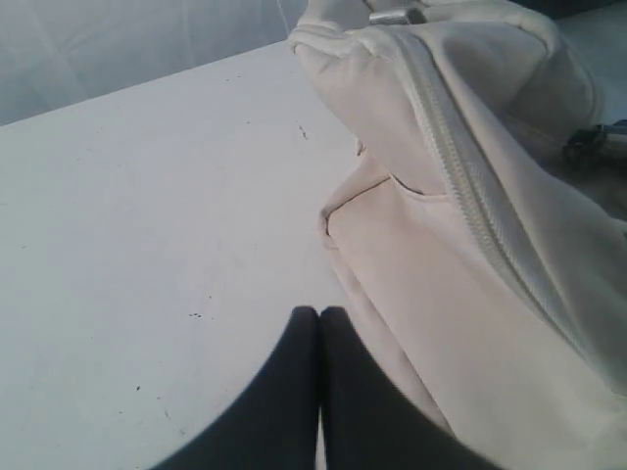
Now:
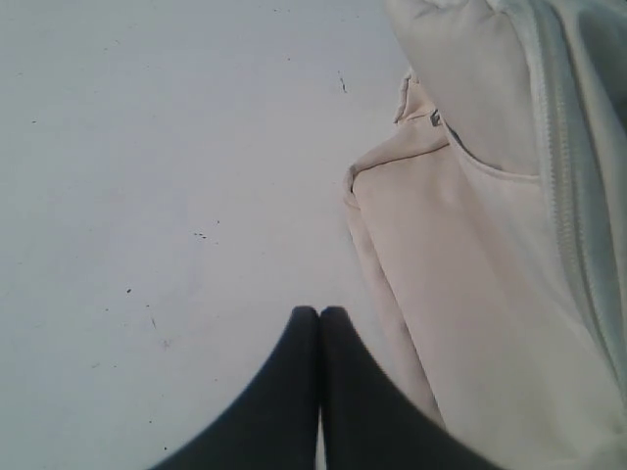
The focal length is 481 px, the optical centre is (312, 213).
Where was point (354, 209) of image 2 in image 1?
[334, 249]
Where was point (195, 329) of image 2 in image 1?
[205, 409]
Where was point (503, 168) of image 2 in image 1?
[423, 193]
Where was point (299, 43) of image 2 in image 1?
[255, 104]
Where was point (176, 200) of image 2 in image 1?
[166, 285]
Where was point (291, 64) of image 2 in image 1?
[251, 126]
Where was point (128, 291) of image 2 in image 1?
[137, 388]
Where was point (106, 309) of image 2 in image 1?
[118, 412]
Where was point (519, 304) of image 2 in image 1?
[504, 304]
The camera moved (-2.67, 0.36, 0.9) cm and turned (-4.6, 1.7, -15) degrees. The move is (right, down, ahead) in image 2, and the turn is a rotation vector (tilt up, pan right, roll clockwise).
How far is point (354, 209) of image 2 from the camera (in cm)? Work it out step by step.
In image 1: (334, 249)
Lens distortion: small
Corrected for the turn = (334, 249) rotated by (4.6, -1.7, 15) degrees = (315, 213)
Disparity in x = 315 − 354 = -39 px
Pixels from centre = 315 − 312 = 3 px
Depth = (focal length × move right − pixels from centre × move ahead) / disparity = (481 × (-2.67) − 3 × 0.9) / (-39) = (-1284.27 − 2.7) / (-39) = -1286.97 / (-39) = 33.0 cm
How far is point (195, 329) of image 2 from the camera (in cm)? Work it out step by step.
In image 1: (205, 409)
Lens distortion: small
Corrected for the turn = (205, 409) rotated by (4.6, -1.7, 15) degrees = (152, 332)
Disparity in x = 152 − 195 = -43 px
Pixels from centre = 152 − 312 = -160 px
Depth = (focal length × move right − pixels from centre × move ahead) / disparity = (481 × (-2.67) − (-160) × 0.9) / (-43) = (-1284.27 − (-144)) / (-43) = -1140.27 / (-43) = 26.5 cm
